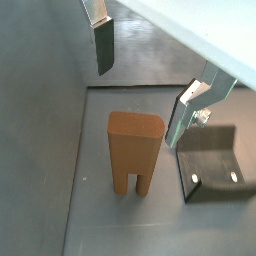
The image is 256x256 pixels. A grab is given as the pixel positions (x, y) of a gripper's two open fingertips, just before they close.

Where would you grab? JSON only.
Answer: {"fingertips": [[99, 136], [170, 146]]}

